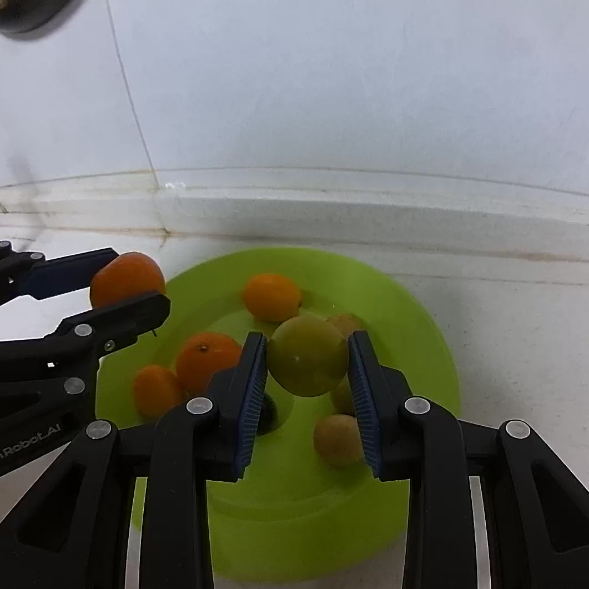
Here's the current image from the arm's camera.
In the camera's frame, moving the green plate located at (297, 519) to where the orange located at (211, 352) is takes 5 cm to the left, 8 cm up and 5 cm forward.
Sliding the green fruit located at (306, 352) over to the green plate located at (297, 519) would move it in the image in this vertical direction: down.
toward the orange located at (211, 352), the camera-relative depth direction for the green fruit located at (306, 352): farther
direction to move the green fruit located at (306, 352) to reach the orange located at (211, 352), left or right: left
From the camera's view, relative to the orange located at (211, 352), the yellow-green round fruit located at (337, 439) is on the right.
